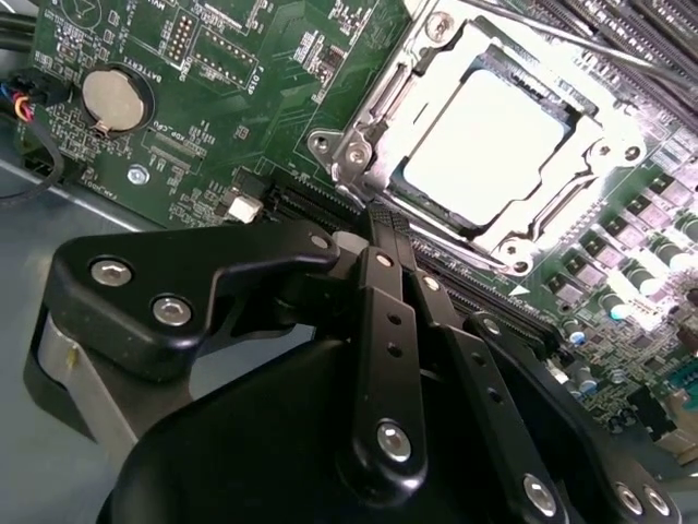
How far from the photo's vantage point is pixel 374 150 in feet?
0.48

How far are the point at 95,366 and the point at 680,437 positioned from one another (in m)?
0.23

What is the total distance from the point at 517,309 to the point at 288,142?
0.12 m

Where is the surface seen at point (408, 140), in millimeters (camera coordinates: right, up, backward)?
(20, 40, -144)

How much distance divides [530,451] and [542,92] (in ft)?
0.37

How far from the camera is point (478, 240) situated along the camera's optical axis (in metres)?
0.16

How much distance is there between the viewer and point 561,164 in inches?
5.80

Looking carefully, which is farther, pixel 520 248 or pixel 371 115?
pixel 520 248

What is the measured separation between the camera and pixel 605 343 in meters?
0.20

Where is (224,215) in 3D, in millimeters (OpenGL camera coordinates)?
(-48, 17, -168)

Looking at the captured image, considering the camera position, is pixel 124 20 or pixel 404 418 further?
pixel 124 20

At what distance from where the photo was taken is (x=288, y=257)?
0.10 meters

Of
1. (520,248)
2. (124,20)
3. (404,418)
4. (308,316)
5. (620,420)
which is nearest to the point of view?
(404,418)

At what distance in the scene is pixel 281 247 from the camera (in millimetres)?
102

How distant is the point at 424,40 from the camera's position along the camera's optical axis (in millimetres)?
130

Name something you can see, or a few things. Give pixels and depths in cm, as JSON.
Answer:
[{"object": "cpu", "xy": [485, 146], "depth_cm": 14.3}, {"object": "green motherboard", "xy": [219, 64], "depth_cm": 14.1}, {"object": "coin battery", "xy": [112, 98], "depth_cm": 14.2}]

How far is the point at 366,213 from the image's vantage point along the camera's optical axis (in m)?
0.15

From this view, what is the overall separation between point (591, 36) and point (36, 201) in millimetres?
191
